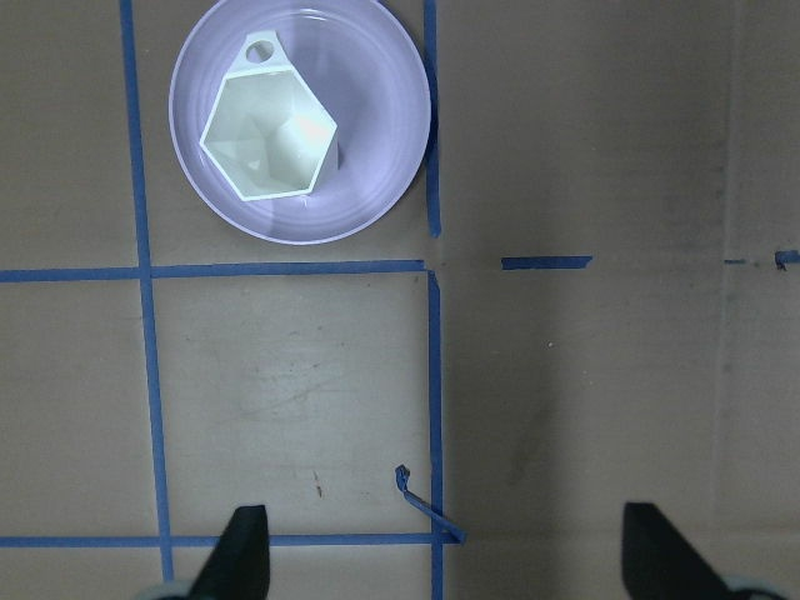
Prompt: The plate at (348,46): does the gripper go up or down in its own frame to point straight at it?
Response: up

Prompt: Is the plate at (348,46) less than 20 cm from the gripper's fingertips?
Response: nope

